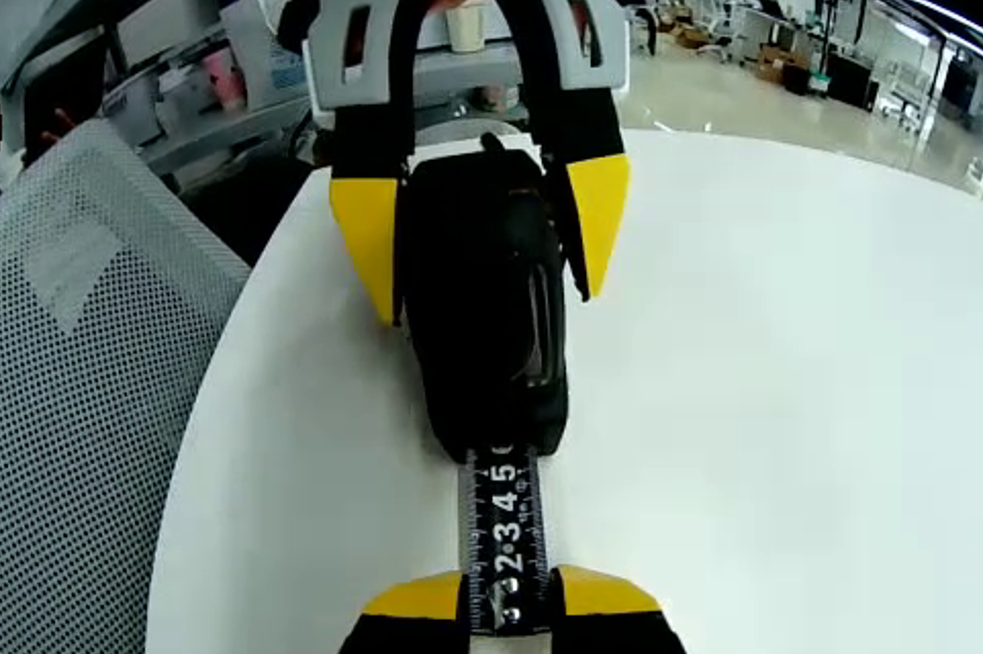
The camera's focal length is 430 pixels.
The real-world width of the tape measure near x=501, y=477 is close to 0.9 inches.
